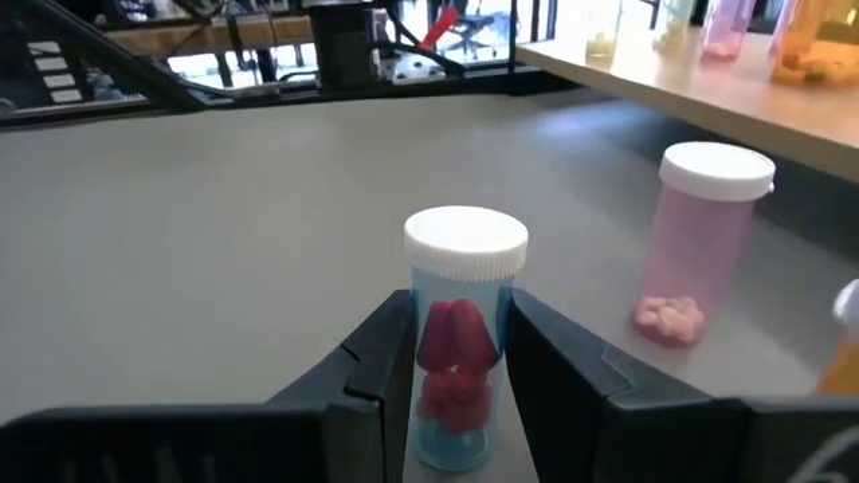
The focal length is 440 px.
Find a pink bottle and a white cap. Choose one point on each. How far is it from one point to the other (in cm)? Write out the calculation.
Pink bottle: pixel (717, 175), depth ~ 11.5 cm
White cap: pixel (466, 240), depth ~ 9.2 cm
Gap across the image ~ 7.1 cm
Depth gap = 11.5 - 9.2 = 2.3 cm
Straight-line distance = sqrt(gap across the image**2 + depth gap**2) = sqrt(7.1**2 + 2.3**2) = 7.5 cm
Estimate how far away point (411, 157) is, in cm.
28.3
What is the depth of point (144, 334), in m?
0.155
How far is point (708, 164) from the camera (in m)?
0.120
